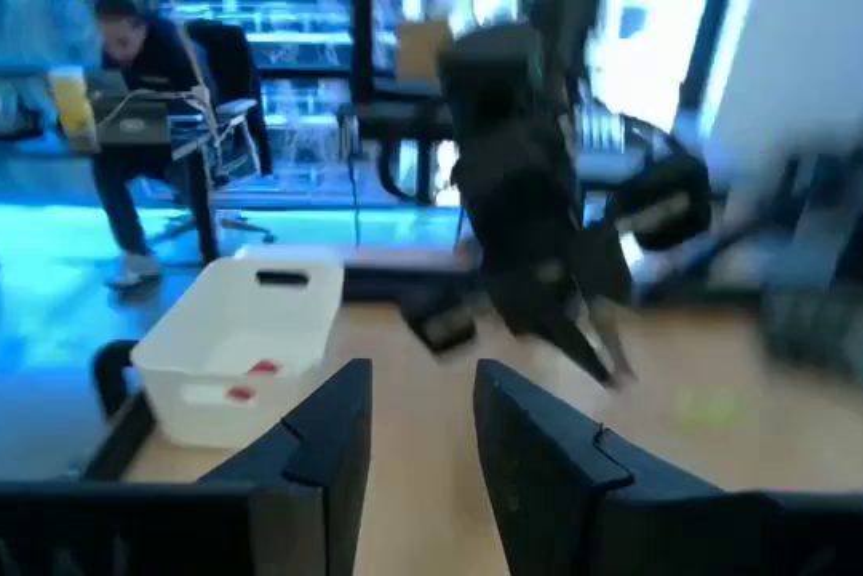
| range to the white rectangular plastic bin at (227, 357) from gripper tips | 43.3cm |
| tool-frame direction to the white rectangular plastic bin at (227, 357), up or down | down |
